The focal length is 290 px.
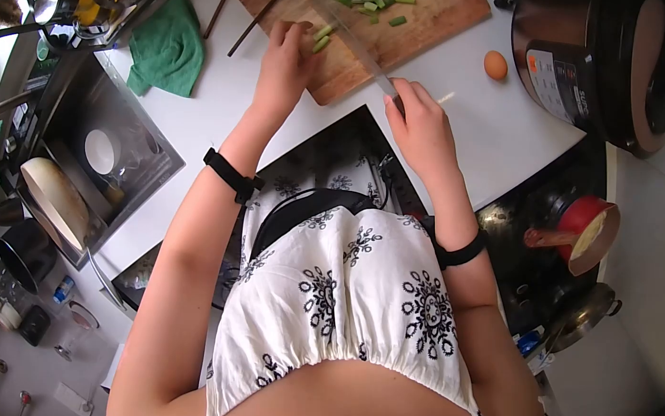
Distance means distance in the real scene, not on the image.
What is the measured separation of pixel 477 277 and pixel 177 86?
1.837 ft

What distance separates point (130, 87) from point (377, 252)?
51.4cm

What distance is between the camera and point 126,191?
76.2cm

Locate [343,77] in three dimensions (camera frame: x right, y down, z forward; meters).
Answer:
(0.019, -0.204, 0.424)

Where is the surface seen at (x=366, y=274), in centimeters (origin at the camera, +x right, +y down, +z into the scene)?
(3.3, 6.5, 28.1)

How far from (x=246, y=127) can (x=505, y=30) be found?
455 millimetres

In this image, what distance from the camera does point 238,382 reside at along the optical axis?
0.184 m

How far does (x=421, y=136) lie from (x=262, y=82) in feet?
0.719

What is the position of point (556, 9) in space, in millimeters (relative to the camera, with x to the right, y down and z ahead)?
(401, -341, 305)

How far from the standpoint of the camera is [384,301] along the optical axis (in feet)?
0.822

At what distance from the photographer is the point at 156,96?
436 mm

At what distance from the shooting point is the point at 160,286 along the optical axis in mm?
256

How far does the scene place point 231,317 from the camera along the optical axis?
240 millimetres

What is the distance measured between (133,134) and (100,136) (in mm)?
105

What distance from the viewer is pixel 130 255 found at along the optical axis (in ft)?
2.085

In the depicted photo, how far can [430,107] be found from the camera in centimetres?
31.4

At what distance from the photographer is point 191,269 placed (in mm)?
299

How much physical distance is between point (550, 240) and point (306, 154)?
2.214 feet
